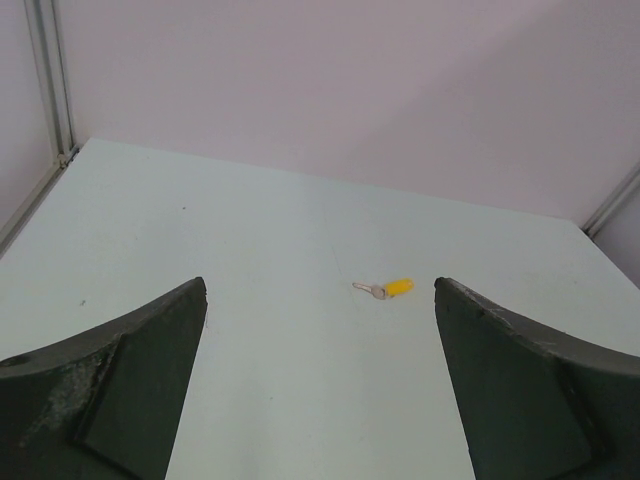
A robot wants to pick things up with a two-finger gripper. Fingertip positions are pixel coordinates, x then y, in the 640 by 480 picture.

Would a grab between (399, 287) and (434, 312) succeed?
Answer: No

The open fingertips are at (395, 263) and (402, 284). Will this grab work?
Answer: No

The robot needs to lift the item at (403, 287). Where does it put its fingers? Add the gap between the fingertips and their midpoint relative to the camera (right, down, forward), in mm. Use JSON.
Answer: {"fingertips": [[393, 279], [405, 299]], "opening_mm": 40, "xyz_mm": [116, 71, 597]}

